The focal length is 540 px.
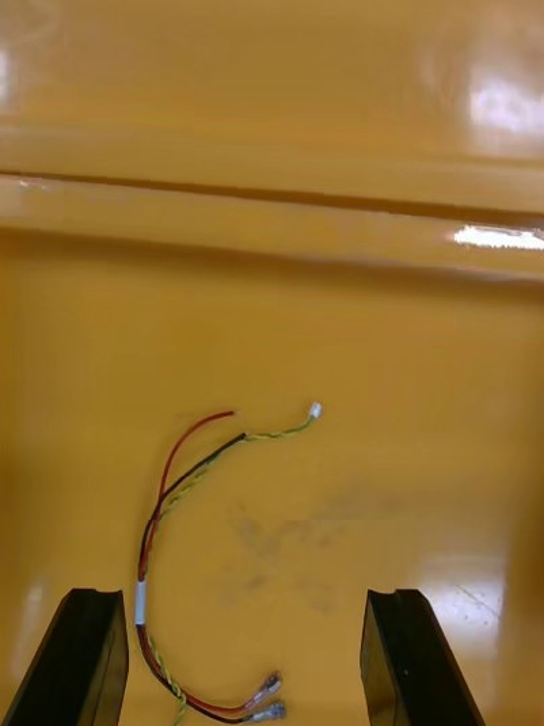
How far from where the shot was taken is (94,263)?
0.724ft

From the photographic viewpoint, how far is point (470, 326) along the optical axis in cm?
24.1

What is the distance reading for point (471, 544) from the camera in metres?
0.27

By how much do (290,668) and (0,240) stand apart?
24.6 centimetres

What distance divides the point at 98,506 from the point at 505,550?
0.20 m

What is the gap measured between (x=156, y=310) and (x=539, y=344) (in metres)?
0.17

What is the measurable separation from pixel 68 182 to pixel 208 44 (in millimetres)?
95

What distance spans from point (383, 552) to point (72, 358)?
0.565ft

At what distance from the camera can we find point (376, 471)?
0.25m

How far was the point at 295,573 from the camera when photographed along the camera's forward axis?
0.26 metres

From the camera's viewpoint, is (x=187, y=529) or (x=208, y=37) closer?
(x=208, y=37)

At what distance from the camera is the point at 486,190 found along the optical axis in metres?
0.16

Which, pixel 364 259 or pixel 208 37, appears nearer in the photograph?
pixel 364 259

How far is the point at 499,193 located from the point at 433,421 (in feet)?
0.38

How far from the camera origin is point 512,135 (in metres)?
0.22

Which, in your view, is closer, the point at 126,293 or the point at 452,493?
the point at 126,293

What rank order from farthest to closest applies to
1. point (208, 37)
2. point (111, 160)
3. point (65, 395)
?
point (65, 395)
point (208, 37)
point (111, 160)

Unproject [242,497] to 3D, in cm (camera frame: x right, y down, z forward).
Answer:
(-1.4, 6.2, 25.1)

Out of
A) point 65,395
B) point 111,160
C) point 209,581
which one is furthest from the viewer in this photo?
point 209,581

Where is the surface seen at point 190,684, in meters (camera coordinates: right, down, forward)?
(-0.041, 0.163, 0.273)

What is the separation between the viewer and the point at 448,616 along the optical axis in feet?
0.91

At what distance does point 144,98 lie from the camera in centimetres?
20.7

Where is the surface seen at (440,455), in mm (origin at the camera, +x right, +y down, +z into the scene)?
(78, 43, 255)
